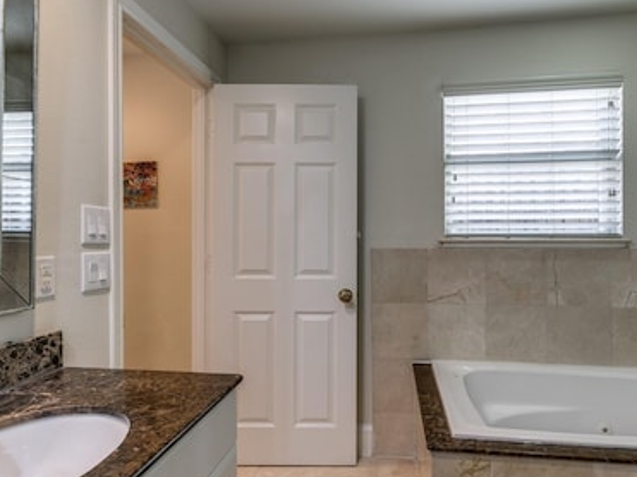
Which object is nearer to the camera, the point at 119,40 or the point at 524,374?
the point at 119,40

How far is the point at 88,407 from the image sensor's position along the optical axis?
3.34 feet

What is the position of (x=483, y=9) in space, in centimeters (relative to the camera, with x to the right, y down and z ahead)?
(82, -114, 218)

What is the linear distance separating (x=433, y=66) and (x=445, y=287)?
1.21m

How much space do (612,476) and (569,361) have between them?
1.02 meters

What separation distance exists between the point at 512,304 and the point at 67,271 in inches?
80.4

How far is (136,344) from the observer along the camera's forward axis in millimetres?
2796

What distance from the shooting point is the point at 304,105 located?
7.65 feet

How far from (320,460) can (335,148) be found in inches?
64.2

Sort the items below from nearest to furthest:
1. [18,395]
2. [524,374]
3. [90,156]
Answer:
1. [18,395]
2. [90,156]
3. [524,374]

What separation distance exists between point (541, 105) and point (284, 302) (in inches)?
67.5

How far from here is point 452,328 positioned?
2390 mm

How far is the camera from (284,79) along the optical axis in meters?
2.56

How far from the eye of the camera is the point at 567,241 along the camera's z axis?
228 centimetres

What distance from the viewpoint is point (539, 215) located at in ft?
7.65

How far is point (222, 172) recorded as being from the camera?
7.73 feet

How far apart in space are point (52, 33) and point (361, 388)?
2.11 meters

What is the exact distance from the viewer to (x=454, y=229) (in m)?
2.42

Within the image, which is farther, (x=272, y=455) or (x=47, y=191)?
(x=272, y=455)

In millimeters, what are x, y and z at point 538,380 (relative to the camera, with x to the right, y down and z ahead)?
(1126, 723, 2250)

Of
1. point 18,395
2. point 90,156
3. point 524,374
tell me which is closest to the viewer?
point 18,395

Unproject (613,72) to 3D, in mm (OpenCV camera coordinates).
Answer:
(1519, -850, 2240)

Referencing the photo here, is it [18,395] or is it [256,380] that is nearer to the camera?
[18,395]
